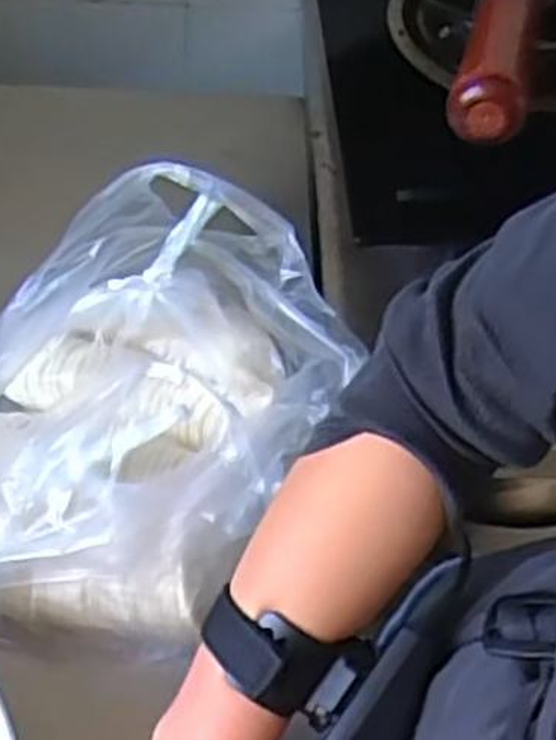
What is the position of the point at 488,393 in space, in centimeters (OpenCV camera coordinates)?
(8.0, 0.9, 38.5)

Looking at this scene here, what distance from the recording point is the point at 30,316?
563mm

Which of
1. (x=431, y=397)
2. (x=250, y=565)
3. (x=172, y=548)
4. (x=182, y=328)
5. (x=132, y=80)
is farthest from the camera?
(x=132, y=80)

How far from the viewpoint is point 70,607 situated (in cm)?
53.4

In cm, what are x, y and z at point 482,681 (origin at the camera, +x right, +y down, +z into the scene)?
(8.0, 12.3, 40.1)

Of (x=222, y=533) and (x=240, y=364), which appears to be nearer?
(x=222, y=533)

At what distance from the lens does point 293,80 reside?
1239mm

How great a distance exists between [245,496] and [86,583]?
3.88 inches

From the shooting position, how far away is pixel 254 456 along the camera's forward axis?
1.699ft

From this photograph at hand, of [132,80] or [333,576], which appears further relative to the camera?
[132,80]

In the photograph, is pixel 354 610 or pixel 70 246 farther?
pixel 70 246

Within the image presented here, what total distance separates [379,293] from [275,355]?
0.829ft

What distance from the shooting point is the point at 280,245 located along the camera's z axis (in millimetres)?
583

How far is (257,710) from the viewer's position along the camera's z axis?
413mm

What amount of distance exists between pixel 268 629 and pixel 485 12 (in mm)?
349

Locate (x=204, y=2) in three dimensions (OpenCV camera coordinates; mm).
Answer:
(-86, -428, 1117)

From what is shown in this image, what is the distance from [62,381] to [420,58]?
416mm

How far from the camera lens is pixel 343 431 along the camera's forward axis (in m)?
0.41

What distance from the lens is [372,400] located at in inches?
15.73

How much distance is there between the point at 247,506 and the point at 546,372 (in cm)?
21.4

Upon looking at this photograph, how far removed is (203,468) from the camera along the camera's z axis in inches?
20.46

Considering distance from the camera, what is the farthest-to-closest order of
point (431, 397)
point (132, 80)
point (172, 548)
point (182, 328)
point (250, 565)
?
point (132, 80), point (182, 328), point (172, 548), point (250, 565), point (431, 397)

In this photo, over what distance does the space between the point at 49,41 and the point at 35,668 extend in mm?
842
